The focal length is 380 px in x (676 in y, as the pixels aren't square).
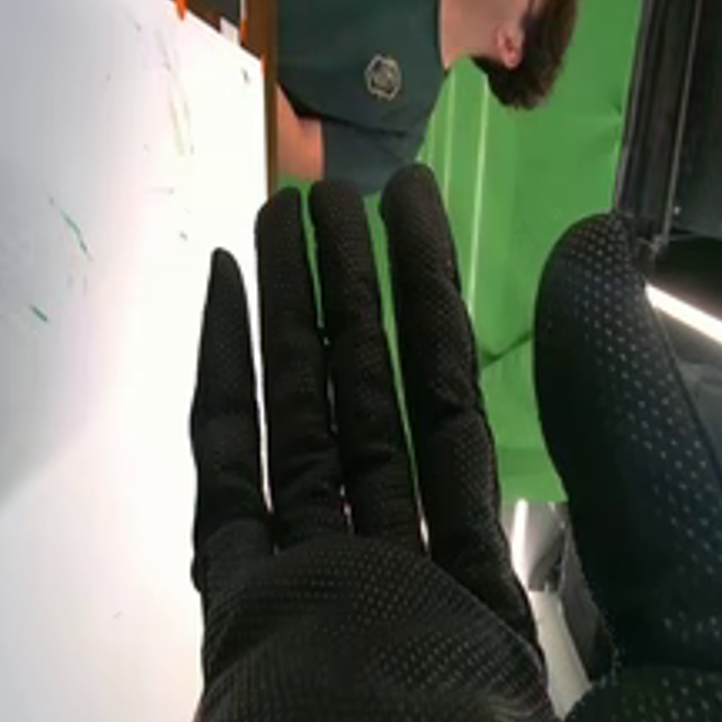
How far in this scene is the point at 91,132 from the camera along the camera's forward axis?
0.176 m

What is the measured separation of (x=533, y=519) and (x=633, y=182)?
173.1cm

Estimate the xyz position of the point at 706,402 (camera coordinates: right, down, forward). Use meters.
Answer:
(2.143, 0.146, 2.336)

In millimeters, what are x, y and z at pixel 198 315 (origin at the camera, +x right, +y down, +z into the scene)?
(-125, -20, 289)

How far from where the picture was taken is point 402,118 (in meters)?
0.862

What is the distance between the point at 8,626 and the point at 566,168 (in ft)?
5.311

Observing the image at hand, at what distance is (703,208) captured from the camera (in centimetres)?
233.4

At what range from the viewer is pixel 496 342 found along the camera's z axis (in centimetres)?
150.3

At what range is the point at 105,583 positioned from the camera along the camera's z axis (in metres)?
0.191

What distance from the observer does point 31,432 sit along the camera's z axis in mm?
148

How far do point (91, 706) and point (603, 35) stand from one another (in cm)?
168.0

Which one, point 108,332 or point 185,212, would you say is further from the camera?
point 185,212

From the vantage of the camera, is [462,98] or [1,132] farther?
[462,98]

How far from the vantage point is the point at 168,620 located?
10.00 inches

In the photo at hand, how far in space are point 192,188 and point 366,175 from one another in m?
0.654

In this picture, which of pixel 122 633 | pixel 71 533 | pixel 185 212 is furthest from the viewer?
pixel 185 212

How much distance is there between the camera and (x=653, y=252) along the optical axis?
2.689m

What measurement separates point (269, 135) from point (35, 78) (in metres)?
0.329

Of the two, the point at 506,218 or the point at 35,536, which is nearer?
the point at 35,536

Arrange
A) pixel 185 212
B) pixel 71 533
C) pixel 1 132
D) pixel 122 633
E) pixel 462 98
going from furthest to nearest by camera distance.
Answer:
pixel 462 98
pixel 185 212
pixel 122 633
pixel 71 533
pixel 1 132

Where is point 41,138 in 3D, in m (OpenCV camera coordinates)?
(-0.129, -0.050, 0.150)

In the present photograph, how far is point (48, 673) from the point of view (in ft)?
0.518

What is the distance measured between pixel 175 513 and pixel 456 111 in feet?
4.386
